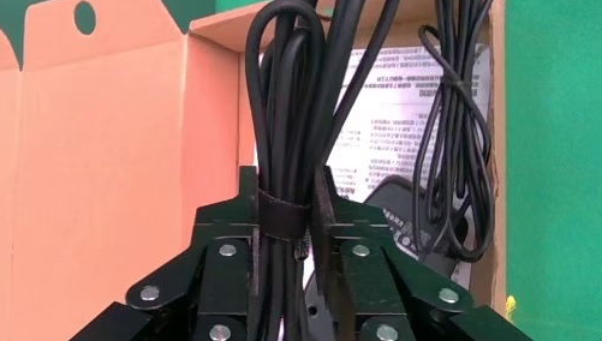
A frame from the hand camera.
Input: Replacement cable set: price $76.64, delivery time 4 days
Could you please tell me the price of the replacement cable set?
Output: $76.64
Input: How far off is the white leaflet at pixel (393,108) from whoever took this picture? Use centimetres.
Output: 27.5 cm
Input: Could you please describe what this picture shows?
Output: A black gripper holds a bundle of black cables over an open cardboard box that contains a printed sheet and another bundle of black cable, all on a green surface.
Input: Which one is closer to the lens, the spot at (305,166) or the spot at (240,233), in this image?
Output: The spot at (240,233)
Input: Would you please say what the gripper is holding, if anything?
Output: It is holding a bundle of black cables.
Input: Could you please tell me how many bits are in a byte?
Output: Eight bits
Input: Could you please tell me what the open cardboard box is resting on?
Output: The box is on a green surface.
